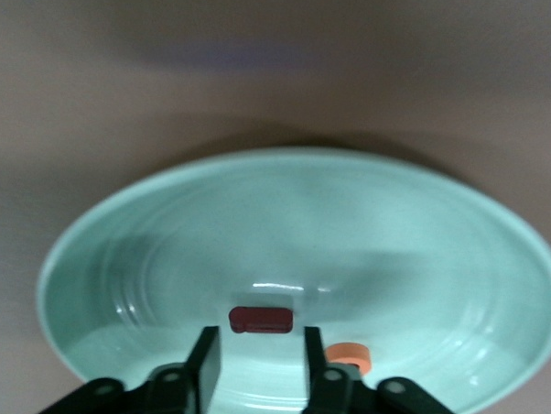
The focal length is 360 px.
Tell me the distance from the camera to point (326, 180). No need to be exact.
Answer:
108 millimetres
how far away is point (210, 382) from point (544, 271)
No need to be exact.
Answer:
129 millimetres
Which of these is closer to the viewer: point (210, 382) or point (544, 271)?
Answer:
Point (544, 271)
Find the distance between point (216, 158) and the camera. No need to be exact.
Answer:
101 millimetres
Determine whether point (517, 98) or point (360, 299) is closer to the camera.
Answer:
Point (517, 98)
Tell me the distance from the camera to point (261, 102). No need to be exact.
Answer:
103 millimetres
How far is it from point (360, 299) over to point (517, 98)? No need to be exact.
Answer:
93 millimetres
